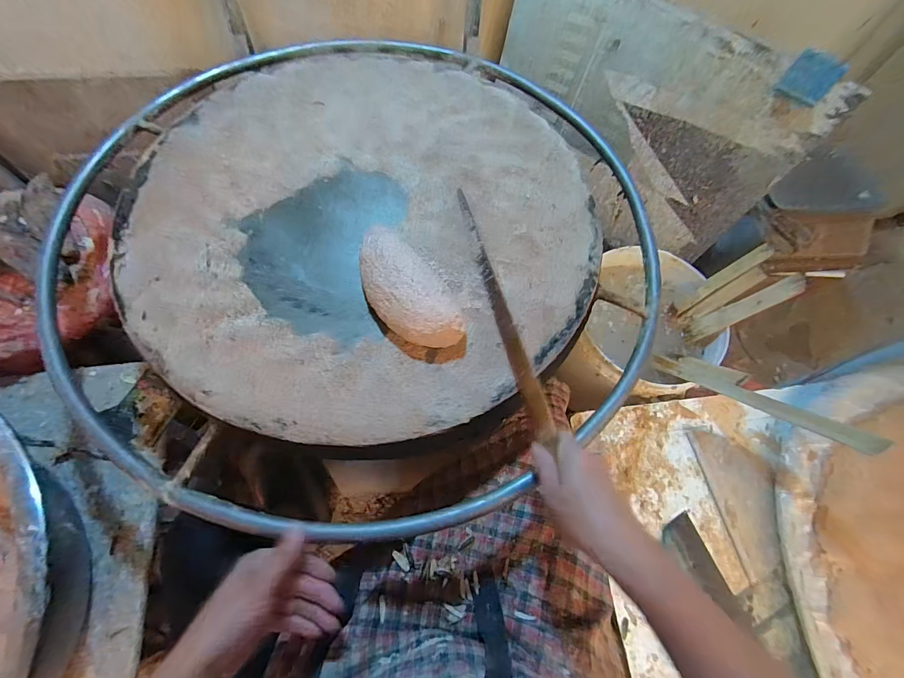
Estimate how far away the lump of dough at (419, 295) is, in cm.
44.9
